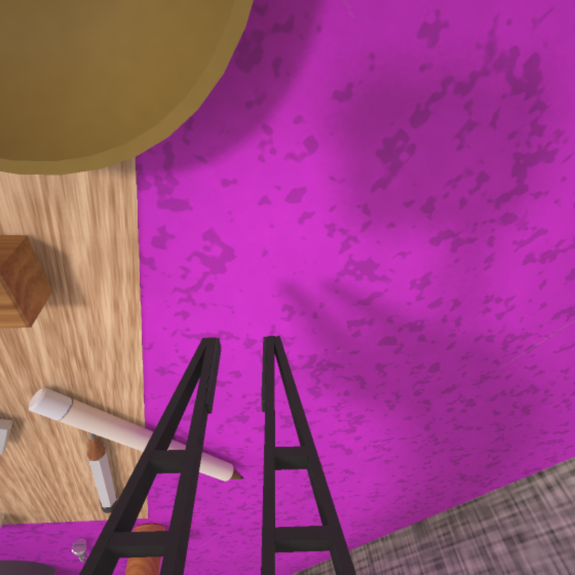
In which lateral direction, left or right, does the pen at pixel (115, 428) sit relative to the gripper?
left

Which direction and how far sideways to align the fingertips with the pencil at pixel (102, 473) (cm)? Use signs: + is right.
-9.6

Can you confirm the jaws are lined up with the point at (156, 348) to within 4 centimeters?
No

